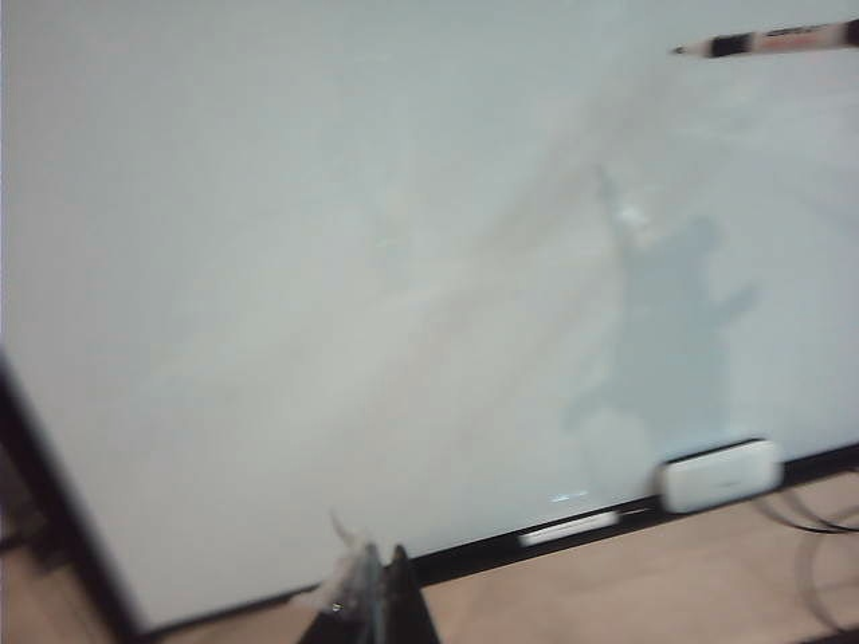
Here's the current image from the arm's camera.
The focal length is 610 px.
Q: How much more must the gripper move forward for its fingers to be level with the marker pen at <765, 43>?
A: 0.347 m
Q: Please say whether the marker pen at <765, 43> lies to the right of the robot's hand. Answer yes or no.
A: yes
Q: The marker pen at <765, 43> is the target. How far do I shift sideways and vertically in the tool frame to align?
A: right 0.204 m; up 0.048 m
